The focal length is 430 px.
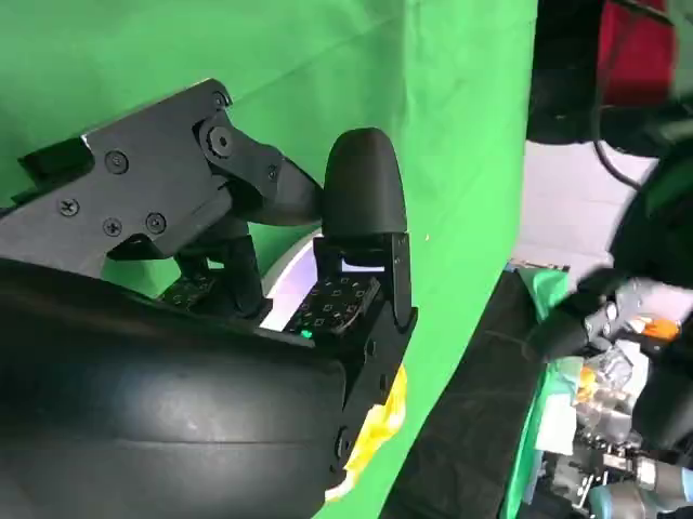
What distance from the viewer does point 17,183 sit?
137 mm
